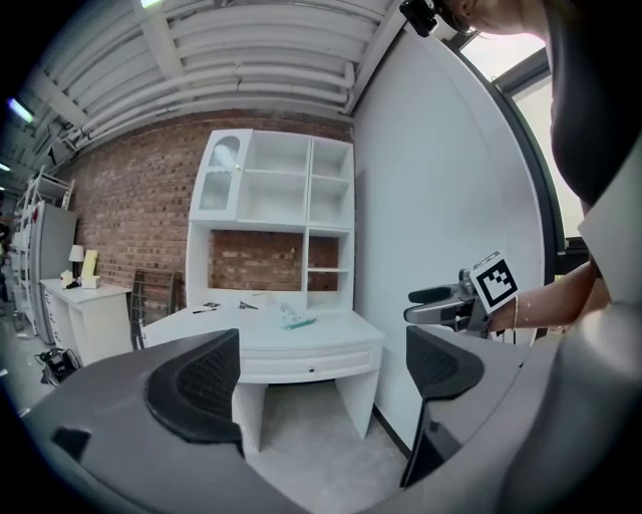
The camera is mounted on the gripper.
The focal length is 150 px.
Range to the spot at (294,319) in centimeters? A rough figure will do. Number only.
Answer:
69
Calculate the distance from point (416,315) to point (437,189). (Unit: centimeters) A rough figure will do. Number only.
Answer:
65
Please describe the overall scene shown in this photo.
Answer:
A white desk with a hutch of open shelves and one glass-fronted door stands against a brick wall, beside a plain white partition. A few small items, including something pale teal, lie on the desk, and dark gripper jaws fill the foreground. On the right, a person's arm is beside another gripper device bearing a black-and-white square marker.
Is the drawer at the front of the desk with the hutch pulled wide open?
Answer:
No, it is closed.
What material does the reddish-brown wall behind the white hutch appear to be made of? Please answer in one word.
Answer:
Brick
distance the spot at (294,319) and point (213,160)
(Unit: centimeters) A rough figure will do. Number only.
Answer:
107
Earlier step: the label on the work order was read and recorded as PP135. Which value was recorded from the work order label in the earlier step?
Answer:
The recorded value was PP135.
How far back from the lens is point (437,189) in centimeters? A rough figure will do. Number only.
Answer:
56
